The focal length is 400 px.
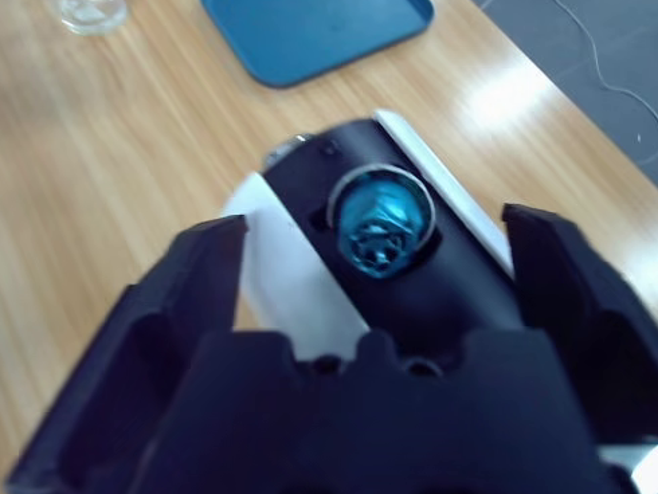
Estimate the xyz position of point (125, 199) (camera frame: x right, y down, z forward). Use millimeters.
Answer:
(-178, -42, 372)

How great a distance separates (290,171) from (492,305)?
8.1cm

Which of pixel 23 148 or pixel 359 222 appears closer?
pixel 359 222

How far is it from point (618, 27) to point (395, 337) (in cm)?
215.1

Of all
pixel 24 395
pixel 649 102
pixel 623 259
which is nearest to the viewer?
pixel 24 395

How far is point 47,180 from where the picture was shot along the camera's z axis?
376 mm

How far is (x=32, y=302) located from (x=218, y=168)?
0.180m

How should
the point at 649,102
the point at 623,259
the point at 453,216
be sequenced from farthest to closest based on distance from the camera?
the point at 649,102 → the point at 623,259 → the point at 453,216

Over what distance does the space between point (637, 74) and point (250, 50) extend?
1777 mm

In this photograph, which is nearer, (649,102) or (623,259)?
(623,259)

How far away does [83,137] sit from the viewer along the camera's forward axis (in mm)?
392

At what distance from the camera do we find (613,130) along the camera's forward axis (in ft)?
4.512

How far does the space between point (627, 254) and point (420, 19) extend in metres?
0.353

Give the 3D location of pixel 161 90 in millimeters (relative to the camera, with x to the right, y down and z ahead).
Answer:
(-166, -157, 415)

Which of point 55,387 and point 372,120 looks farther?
point 55,387

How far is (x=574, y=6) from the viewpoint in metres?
1.612

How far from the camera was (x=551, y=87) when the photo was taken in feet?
1.459

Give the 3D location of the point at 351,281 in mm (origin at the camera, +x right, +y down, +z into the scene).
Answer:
(7, 11, 126)

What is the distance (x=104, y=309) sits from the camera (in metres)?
0.338

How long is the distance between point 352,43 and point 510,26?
1.480 m

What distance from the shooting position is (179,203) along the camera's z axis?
0.373 meters

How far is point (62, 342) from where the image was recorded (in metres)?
0.328

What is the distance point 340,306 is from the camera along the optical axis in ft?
0.413
